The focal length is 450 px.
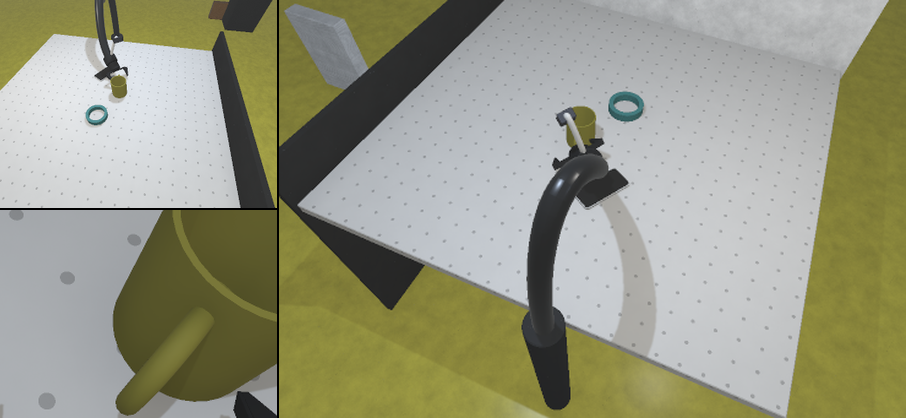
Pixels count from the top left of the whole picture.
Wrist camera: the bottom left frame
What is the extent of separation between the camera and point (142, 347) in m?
0.211

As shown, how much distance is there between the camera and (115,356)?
23.1 cm

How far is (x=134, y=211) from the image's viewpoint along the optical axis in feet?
0.914

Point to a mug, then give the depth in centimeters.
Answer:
[260,256], 23.9 centimeters

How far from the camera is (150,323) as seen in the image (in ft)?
0.643

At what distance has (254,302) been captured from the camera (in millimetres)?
256
